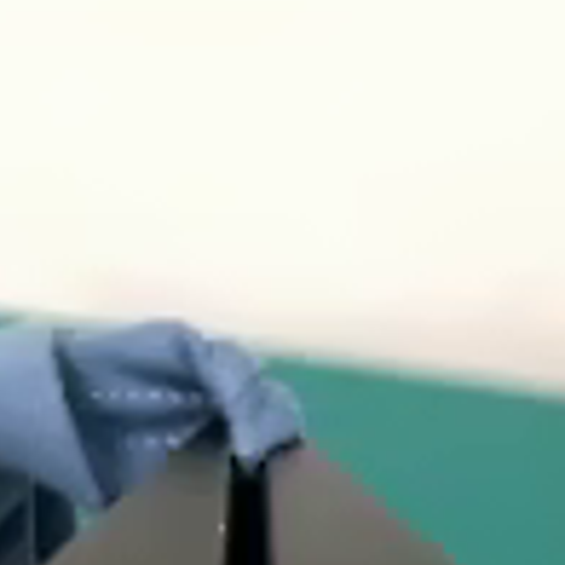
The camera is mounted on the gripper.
Let me know whether the spot at pixel (481, 66) is farther from the camera than 100 cm. no
is the spot at pixel (221, 515) further away than 19 cm from cam no
Given the spot at pixel (504, 343) and the spot at pixel (239, 515), return the one closer to the camera. Use a full sentence. Depth-wise, of the spot at pixel (504, 343) and the spot at pixel (239, 515), the nearer is the spot at pixel (239, 515).
Give me the depth of the spot at pixel (233, 66). Use a full sentence. The camera sees the spot at pixel (233, 66) at a depth of 73.5 cm.
